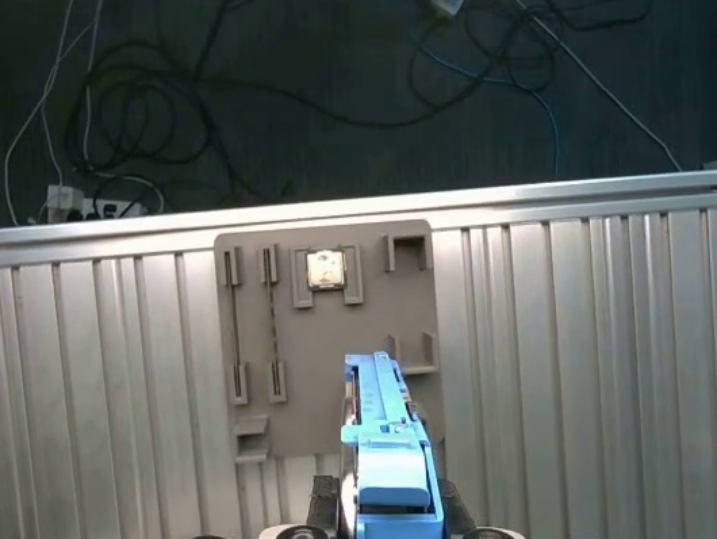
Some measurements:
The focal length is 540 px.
### Estimate depth: the grey-brown fixture plate at column 315, row 367.
1.7 ft

### the camera and the disk at column 384, row 474 more than 0.2 ft apart? Write 1 for yes and 0 for no.
1

### Where along the depth axis is pixel column 252, row 34, counting from the camera?
4.4 ft

